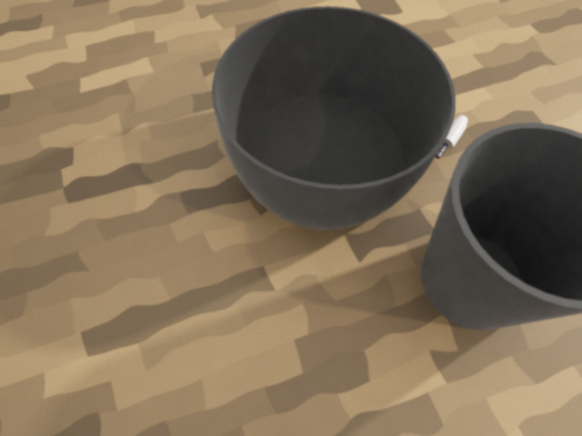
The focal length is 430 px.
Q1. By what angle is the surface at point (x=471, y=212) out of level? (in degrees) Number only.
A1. 81

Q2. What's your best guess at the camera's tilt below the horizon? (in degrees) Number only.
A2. 62

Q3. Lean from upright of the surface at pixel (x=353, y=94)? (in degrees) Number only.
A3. 20

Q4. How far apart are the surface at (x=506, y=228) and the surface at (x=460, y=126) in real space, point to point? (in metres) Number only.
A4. 0.084

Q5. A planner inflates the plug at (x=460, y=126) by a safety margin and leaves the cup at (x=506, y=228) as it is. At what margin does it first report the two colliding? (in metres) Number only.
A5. 0.052

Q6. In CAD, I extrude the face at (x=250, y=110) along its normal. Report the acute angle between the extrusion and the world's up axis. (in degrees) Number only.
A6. 74

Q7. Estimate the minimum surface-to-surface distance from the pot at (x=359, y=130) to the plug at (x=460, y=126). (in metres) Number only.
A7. 0.017

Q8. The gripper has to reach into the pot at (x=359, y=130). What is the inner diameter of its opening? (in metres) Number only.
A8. 0.128

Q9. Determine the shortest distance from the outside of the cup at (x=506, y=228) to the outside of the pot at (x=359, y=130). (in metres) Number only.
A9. 0.016

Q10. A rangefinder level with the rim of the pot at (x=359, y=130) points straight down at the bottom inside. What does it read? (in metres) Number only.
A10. 0.063

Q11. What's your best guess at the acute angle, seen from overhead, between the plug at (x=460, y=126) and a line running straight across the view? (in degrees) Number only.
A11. 55

